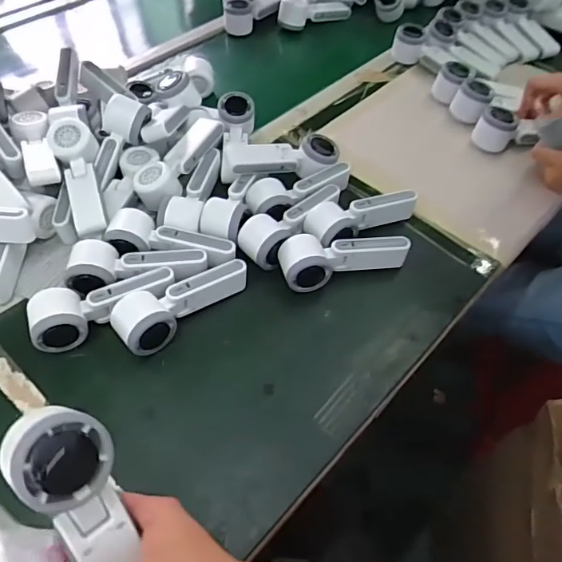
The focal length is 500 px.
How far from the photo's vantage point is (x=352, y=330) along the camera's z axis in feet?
1.965

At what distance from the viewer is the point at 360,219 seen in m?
0.679

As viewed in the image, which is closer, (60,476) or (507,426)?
(60,476)

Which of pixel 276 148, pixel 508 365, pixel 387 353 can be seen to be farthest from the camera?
pixel 508 365

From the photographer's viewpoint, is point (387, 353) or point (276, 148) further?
point (276, 148)

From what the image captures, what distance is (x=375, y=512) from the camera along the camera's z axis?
1.226 m

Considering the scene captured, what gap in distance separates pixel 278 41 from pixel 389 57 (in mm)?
255

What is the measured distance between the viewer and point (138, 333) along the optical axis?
0.537 meters

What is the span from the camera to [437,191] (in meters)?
0.809

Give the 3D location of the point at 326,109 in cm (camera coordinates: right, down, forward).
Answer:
(8.0, -29.9, 86.6)

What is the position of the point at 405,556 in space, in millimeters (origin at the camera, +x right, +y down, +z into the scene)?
(288, 640, 1149)

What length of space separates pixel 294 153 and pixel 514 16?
62.9 cm

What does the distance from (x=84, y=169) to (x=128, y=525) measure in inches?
19.04

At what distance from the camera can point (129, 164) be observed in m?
0.704

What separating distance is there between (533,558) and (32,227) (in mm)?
760

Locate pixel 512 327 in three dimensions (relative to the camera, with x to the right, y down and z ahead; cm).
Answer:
(39.5, 8.0, 84.6)

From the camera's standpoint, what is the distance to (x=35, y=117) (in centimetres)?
72.1

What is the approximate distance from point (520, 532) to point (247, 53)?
101.0 centimetres

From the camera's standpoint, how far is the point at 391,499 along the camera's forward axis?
47.04 inches

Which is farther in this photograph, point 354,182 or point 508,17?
point 508,17

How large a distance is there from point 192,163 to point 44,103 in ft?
0.870

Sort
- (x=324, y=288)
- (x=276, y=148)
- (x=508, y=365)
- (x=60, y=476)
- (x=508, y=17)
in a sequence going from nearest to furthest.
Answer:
(x=60, y=476)
(x=324, y=288)
(x=276, y=148)
(x=508, y=365)
(x=508, y=17)

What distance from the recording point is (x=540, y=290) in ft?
2.729
